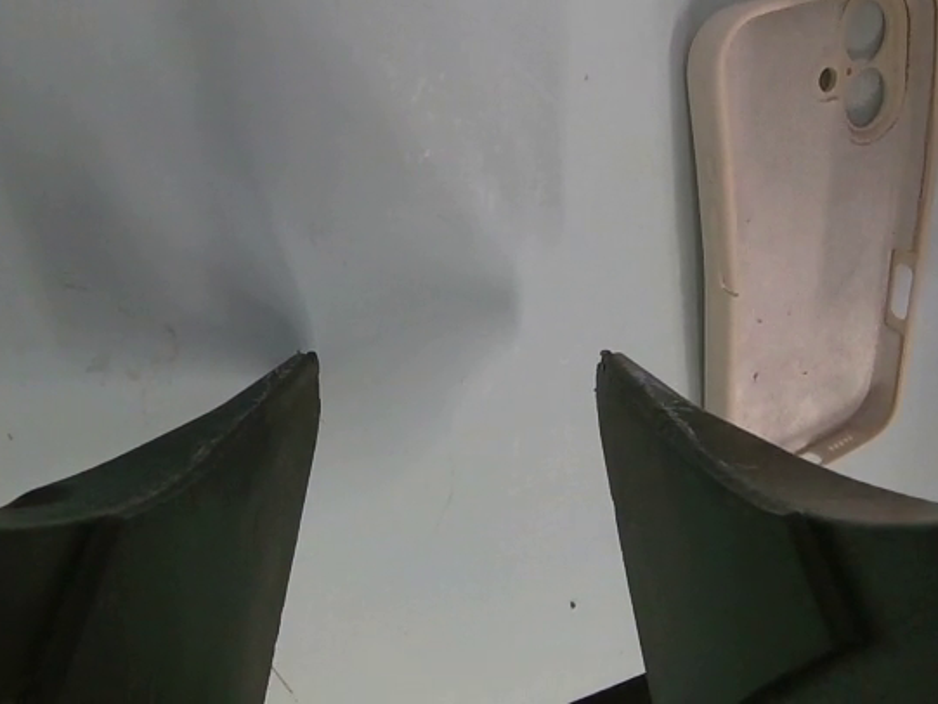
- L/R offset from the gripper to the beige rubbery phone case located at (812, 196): 103 mm to the right
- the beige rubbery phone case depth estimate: 194 mm
